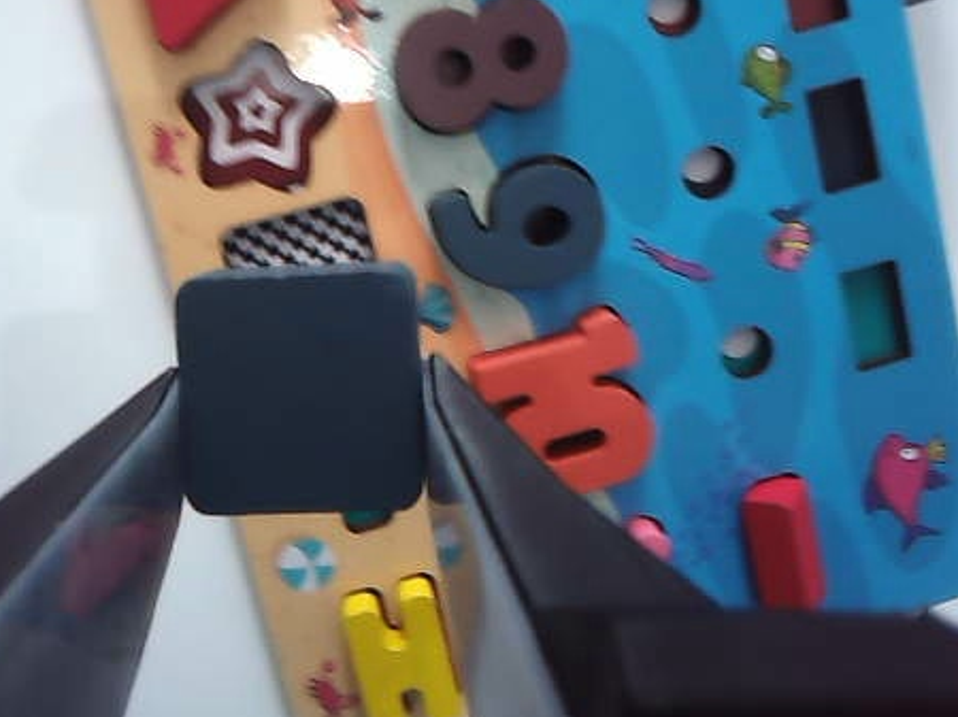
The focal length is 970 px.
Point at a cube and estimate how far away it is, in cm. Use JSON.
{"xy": [301, 388], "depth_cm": 12.1}
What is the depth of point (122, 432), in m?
0.107
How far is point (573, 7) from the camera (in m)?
0.212
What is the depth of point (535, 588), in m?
0.068
